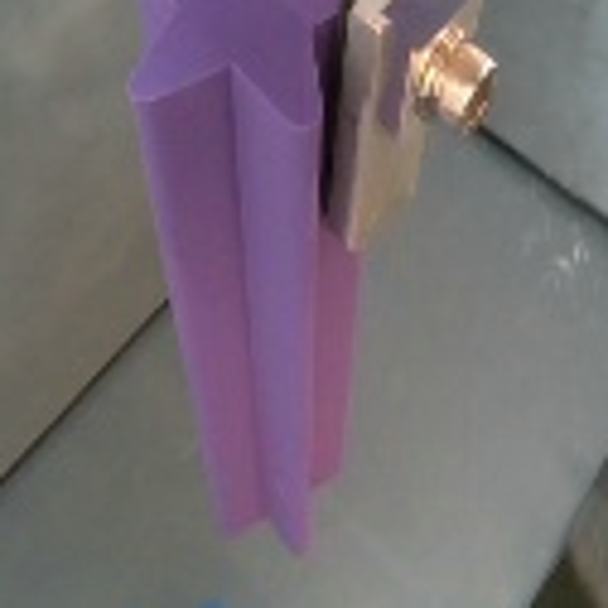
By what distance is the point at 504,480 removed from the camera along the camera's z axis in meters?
0.45

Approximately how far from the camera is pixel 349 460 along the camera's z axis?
1.459 feet

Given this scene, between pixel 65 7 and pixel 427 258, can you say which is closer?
pixel 65 7

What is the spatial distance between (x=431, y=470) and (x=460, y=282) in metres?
0.11

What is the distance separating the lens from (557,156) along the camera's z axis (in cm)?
54.4

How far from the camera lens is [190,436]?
44.5cm

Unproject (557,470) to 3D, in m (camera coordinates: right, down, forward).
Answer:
(0.146, 0.072, 0.450)

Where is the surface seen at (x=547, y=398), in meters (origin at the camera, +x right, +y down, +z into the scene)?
(0.148, 0.043, 0.473)

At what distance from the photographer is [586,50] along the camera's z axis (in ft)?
1.76

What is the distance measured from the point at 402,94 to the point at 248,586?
32.4cm

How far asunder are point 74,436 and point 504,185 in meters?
0.33

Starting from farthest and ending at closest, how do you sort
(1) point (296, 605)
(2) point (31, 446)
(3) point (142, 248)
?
(3) point (142, 248)
(2) point (31, 446)
(1) point (296, 605)

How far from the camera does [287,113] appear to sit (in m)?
0.11

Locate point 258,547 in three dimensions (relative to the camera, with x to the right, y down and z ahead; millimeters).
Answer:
(-26, 100, 416)

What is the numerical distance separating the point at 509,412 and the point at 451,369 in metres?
0.04

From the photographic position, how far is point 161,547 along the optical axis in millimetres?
412

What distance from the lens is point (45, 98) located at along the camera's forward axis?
0.43 m

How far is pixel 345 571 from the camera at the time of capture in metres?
0.41

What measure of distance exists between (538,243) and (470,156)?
72mm

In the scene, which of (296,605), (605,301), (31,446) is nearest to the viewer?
(296,605)

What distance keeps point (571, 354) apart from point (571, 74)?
155 millimetres

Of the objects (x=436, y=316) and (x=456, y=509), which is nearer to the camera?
(x=456, y=509)

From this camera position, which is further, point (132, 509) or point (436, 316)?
point (436, 316)
